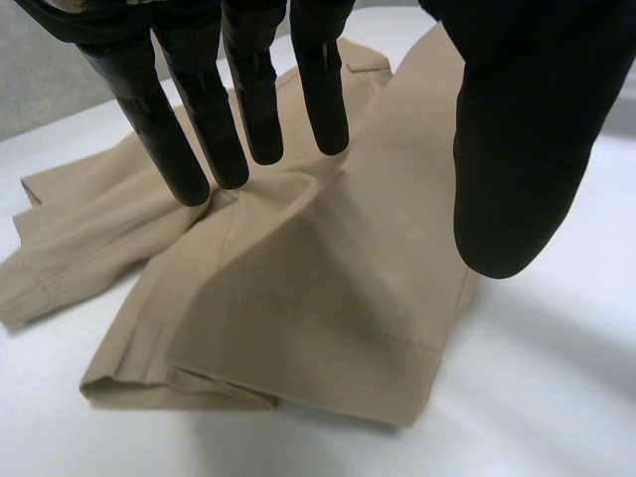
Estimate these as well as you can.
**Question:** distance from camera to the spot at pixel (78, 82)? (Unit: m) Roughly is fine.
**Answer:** I'd estimate 0.71 metres.

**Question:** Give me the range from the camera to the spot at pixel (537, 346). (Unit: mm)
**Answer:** Estimated at 192 millimetres.

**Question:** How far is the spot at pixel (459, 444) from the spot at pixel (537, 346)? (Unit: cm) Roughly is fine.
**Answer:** Around 7 centimetres.

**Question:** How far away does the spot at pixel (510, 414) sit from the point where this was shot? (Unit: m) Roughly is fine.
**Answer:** Roughly 0.17 metres from the viewpoint.

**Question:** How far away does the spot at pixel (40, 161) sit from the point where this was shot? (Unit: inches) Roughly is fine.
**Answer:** Roughly 21 inches.

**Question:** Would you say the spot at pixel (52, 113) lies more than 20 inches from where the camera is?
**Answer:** yep

